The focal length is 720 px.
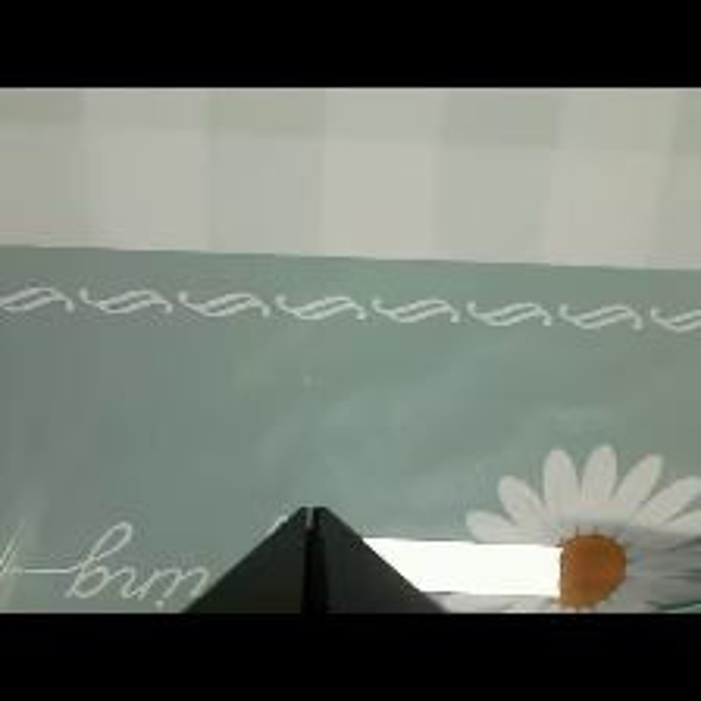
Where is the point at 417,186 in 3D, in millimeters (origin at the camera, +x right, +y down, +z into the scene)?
(43, -78, 273)

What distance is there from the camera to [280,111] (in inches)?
10.24

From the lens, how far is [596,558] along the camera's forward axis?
1.110ft

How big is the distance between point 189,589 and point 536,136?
242mm

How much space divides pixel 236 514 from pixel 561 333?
16.0 centimetres

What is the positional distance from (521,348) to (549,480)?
0.065 m

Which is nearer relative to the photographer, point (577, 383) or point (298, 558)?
point (298, 558)

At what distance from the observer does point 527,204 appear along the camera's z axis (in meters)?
0.279

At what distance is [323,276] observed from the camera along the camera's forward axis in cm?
28.4

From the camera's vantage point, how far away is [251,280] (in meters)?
0.282

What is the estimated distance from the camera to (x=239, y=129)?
262 millimetres

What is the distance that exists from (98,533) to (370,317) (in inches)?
6.02

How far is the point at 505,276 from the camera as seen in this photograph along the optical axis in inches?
11.37

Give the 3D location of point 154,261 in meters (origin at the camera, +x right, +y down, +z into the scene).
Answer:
(-0.058, -0.050, 0.277)

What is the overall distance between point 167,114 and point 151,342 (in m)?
0.087

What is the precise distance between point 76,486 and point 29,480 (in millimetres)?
20

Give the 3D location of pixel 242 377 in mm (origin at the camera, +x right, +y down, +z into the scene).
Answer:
(-26, -5, 296)

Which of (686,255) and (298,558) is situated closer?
(298,558)

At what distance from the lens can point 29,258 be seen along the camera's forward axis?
0.897 ft

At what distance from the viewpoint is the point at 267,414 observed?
303mm

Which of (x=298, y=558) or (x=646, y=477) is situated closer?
(x=298, y=558)
